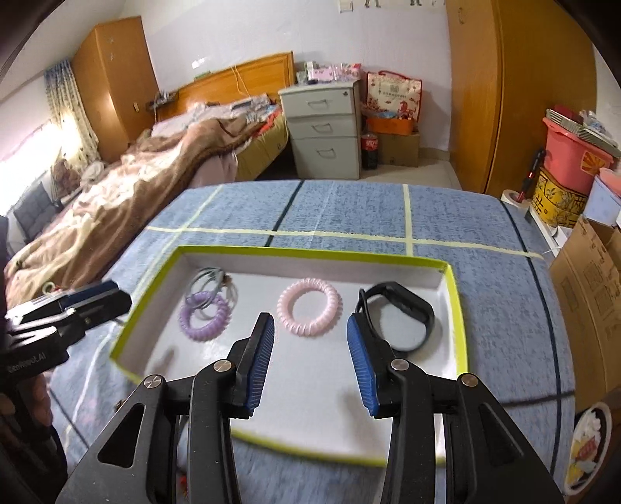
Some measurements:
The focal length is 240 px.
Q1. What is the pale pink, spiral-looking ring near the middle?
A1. A coiled hair tie

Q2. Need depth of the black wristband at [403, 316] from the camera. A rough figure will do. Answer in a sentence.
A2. The distance from the camera to the black wristband at [403, 316] is 18 centimeters.

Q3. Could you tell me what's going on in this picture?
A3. A black two-fingered gripper is poised over a shallow container holding a few bands, with a cluttered bedroom behind it.

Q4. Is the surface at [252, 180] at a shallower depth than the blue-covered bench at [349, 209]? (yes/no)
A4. no

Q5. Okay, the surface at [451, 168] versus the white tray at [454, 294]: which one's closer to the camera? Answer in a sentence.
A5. Measured from the camera, the closer of the surface at [451, 168] and the white tray at [454, 294] is the white tray at [454, 294].

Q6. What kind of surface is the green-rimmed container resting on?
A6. It rests on a surface covered with blue cloth patterned with pale and dark lines.

